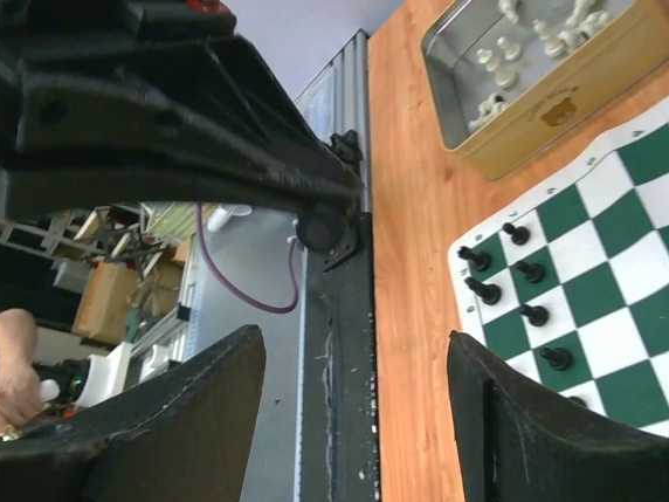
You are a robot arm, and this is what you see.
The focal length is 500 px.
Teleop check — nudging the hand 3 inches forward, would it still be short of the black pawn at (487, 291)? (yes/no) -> yes
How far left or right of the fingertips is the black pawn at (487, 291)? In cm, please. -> right: 10 centimeters
